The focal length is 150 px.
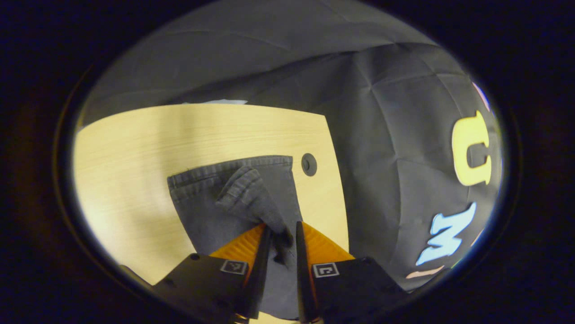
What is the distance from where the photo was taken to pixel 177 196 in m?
0.14

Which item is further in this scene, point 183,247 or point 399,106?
point 399,106

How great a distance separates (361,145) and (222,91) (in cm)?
100.5

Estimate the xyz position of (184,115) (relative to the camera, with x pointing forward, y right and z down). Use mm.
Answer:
(165, -158, -84)

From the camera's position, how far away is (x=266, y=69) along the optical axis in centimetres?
72.3

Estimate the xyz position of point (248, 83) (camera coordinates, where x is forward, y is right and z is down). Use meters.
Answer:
(0.855, -0.284, -0.660)

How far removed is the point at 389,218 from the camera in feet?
1.46

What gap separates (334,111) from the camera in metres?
0.68

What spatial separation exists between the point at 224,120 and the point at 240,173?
11.3 centimetres

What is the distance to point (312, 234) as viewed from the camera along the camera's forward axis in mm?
110

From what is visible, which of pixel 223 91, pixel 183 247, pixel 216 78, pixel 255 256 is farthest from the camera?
pixel 223 91

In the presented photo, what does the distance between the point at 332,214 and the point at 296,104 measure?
2.636 ft

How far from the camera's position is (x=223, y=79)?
2.277ft

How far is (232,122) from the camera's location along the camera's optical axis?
225 millimetres

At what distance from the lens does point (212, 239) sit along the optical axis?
0.14 metres

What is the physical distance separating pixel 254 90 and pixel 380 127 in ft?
3.21

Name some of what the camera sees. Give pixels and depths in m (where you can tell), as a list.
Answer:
- lifted cuff [245,189]: 0.164 m
- pale wooden table [134,144]

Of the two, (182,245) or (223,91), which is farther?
(223,91)
